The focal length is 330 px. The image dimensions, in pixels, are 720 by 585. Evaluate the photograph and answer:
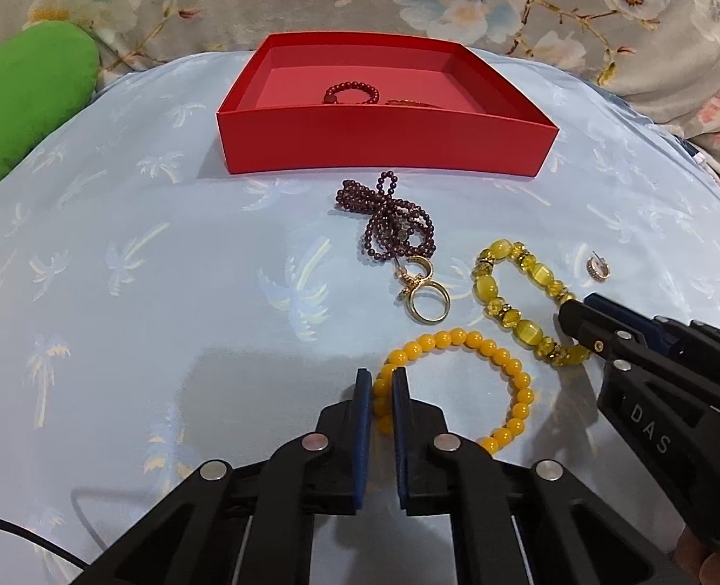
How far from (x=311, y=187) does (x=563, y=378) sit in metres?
0.175

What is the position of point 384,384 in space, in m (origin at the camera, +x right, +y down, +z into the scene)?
(0.009, 0.036, 0.127)

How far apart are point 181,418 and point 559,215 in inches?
10.05

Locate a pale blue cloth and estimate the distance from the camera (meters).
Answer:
(163, 276), 0.152 meters

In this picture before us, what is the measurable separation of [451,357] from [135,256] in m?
0.175

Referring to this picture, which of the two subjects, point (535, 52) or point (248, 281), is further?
point (535, 52)

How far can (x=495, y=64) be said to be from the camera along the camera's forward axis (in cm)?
35.5

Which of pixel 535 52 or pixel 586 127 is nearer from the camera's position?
pixel 586 127

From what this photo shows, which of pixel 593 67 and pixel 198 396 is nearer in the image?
pixel 198 396

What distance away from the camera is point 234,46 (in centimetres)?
40.8

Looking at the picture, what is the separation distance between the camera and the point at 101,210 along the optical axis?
177mm

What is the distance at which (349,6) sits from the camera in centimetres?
37.4

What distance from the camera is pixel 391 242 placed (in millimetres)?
169

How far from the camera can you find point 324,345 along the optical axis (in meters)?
0.139

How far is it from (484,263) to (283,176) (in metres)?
0.133

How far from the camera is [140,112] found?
0.881 feet

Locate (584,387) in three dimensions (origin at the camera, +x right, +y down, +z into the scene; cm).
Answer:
(10.7, 4.6, 12.9)

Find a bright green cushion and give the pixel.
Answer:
(13, 108)

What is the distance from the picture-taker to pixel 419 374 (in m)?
0.133
